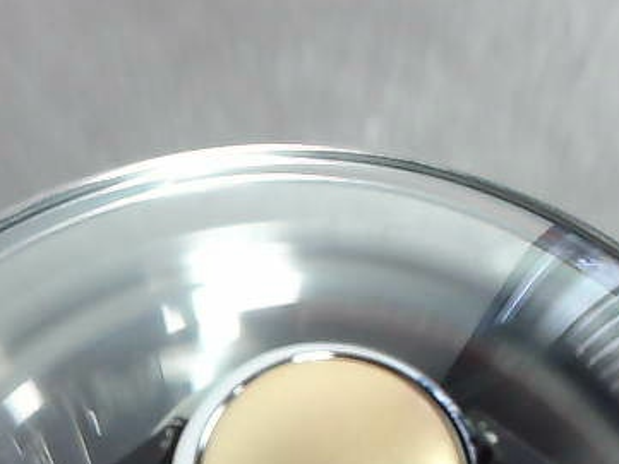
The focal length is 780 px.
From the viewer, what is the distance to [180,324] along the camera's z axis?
0.183 metres

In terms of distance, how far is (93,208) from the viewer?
186 millimetres

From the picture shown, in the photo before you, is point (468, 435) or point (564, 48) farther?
point (564, 48)

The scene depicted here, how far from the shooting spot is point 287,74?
21.38 inches

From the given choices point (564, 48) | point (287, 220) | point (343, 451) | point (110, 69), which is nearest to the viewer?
point (343, 451)

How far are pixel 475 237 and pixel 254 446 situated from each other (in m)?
0.107

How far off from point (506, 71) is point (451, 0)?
0.090 meters

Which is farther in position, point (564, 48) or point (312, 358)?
point (564, 48)

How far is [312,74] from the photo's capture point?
544 mm

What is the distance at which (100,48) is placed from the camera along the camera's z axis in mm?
550

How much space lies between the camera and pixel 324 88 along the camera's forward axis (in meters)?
0.535

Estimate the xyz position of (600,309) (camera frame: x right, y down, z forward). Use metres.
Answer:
(0.067, 0.018, 0.177)

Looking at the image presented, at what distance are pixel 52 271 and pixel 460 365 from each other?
98 millimetres

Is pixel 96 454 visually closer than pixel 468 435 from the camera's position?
No

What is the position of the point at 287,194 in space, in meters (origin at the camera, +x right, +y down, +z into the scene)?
(-0.006, -0.009, 0.195)

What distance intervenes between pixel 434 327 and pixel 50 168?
1.125 feet

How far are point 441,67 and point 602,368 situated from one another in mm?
412

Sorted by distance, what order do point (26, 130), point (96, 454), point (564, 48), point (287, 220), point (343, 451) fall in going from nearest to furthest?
point (343, 451), point (96, 454), point (287, 220), point (26, 130), point (564, 48)

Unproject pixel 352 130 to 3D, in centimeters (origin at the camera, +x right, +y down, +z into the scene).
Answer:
(2.8, -6.5, 50.7)

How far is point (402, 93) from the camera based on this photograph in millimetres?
535

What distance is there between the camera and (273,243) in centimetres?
19.1

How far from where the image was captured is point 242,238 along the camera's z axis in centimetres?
19.0

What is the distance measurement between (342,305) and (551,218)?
0.056 metres
